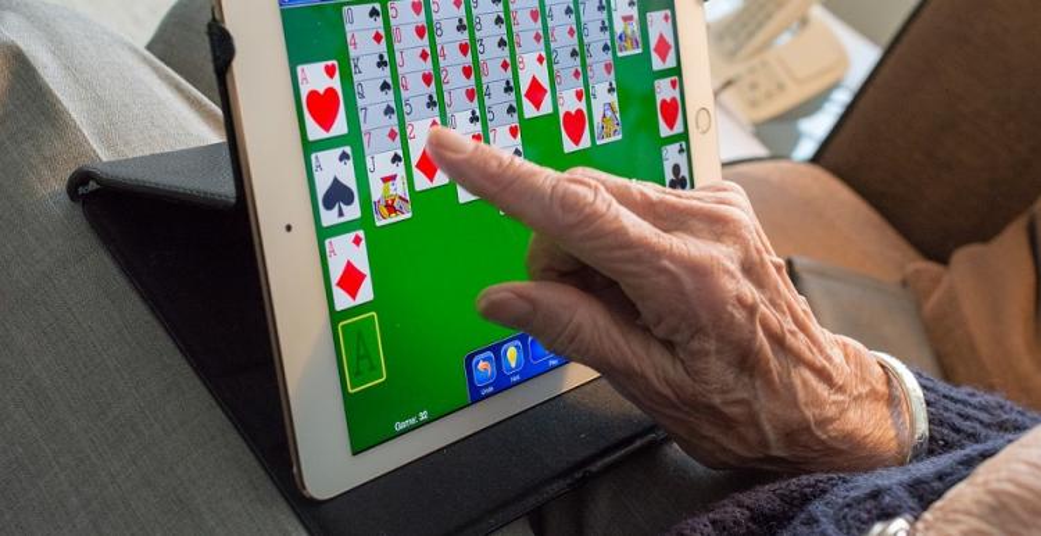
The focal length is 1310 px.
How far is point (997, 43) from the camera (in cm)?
92.0
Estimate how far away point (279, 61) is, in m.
0.52
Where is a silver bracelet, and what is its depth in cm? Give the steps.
Pixel: (911, 402)
Edge pixels: (894, 357), (925, 453)
Apparent size = sqrt((925 - 894)^2 + (453 - 357)^2) = 101 px
Real size: about 4.8 cm
Depth = focal length * real size / apparent size = 1310 * 4.8 / 101 = 62.3 cm
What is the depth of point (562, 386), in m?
0.64
